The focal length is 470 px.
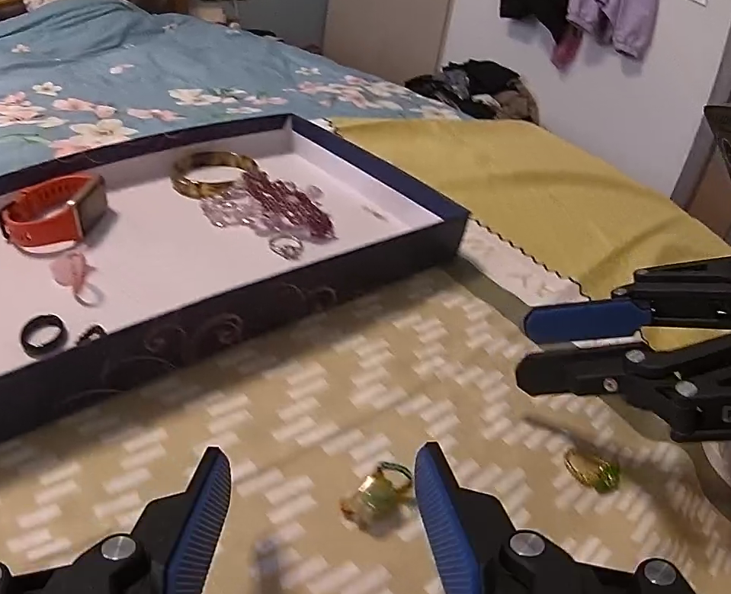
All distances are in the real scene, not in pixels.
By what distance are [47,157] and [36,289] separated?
0.33m

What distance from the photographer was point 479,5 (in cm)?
169.7

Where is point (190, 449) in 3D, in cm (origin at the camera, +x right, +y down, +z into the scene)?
(-6.0, 5.3, 14.9)

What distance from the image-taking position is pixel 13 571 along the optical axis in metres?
0.10

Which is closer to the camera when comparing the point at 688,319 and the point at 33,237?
the point at 688,319

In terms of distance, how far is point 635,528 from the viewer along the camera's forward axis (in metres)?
0.15

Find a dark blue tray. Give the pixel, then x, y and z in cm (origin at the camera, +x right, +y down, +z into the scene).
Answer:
[180,341], at (-7.0, 1.6, 16.7)

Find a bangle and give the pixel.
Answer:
[214, 174]

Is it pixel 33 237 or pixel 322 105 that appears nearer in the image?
pixel 33 237

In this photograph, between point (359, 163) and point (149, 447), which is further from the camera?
point (359, 163)

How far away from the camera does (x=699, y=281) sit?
18.0 centimetres

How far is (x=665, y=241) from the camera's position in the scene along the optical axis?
15.07 inches

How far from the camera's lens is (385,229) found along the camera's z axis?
0.953ft

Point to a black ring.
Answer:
(43, 334)

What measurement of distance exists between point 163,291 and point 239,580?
0.464 feet

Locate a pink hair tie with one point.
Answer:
(78, 274)

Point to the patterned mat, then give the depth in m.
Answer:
(286, 425), 0.166 m

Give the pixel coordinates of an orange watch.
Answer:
[54,216]

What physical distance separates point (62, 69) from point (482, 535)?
1262 mm

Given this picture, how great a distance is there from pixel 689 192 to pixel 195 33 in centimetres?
173.8

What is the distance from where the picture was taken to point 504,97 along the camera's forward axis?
63.95 inches

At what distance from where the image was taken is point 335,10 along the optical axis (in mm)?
2348

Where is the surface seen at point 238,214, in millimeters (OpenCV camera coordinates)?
(-75, -50, 272)
